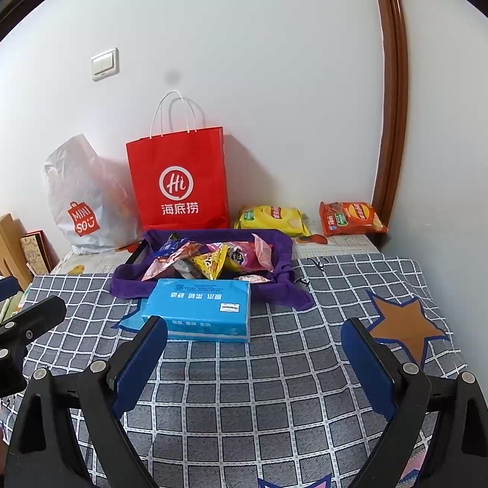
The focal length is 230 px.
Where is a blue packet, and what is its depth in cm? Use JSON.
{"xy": [196, 309], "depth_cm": 30.9}
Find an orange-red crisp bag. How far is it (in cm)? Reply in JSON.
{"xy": [355, 217], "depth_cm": 59.9}
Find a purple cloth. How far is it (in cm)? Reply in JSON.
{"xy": [125, 285], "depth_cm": 38.3}
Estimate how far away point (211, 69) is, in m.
0.431
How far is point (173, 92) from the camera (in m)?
0.458
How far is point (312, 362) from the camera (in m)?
0.294
